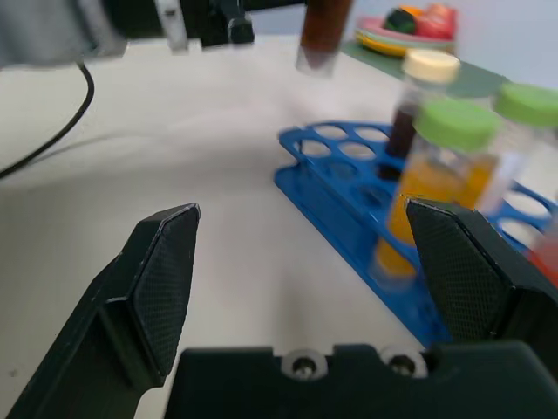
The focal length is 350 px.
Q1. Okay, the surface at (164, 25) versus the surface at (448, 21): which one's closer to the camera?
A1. The surface at (164, 25).

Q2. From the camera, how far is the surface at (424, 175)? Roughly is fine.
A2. About 169 millimetres.

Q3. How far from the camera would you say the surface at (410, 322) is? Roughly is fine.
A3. About 198 millimetres.

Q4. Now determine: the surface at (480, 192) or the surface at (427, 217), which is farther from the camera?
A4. The surface at (480, 192).

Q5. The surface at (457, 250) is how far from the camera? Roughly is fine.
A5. About 76 millimetres.

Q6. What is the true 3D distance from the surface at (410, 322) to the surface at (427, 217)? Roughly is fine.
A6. About 129 millimetres.

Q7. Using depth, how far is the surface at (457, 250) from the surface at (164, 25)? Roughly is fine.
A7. About 173 millimetres.

